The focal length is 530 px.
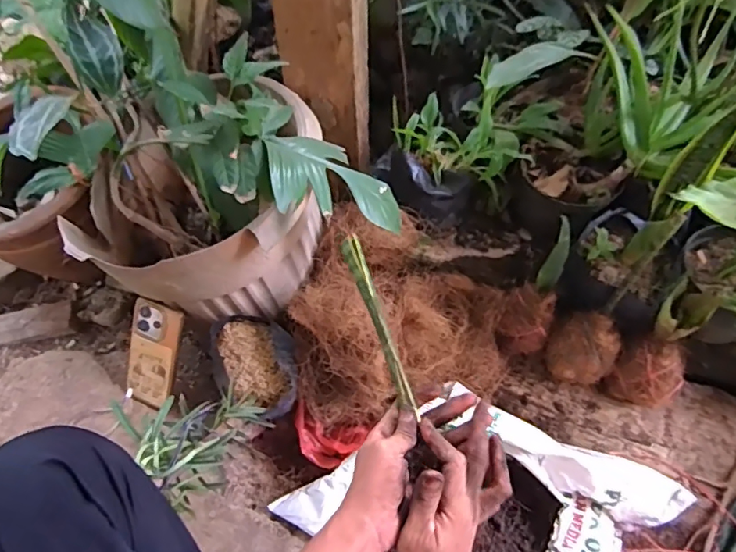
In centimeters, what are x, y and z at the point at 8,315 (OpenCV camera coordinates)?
(-64.3, 6.9, 88.5)

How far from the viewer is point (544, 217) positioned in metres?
0.871

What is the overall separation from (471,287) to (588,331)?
0.168 metres

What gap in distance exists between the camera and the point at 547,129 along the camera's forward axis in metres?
0.858

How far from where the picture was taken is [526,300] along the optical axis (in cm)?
76.9

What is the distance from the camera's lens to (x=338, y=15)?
2.327ft

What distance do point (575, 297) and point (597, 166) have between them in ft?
0.711

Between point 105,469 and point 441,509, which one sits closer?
point 105,469

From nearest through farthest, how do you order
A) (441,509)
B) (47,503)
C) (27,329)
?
1. (47,503)
2. (441,509)
3. (27,329)

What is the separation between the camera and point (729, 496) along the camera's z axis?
28.71 inches

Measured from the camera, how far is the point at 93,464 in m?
0.375

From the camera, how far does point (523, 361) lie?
2.670 ft

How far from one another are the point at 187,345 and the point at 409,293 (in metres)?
0.368

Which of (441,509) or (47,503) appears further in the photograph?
(441,509)

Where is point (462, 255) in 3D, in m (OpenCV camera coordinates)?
(0.143, -0.028, 0.854)

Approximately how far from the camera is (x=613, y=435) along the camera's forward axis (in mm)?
764

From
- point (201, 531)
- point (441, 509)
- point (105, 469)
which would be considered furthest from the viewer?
point (201, 531)

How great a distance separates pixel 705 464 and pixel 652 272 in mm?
269

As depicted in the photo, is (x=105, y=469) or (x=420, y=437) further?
(x=420, y=437)

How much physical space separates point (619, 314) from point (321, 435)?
436mm

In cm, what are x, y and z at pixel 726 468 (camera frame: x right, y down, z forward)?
(47.6, 26.1, 74.8)

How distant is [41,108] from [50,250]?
0.770ft

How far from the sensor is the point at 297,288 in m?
0.768
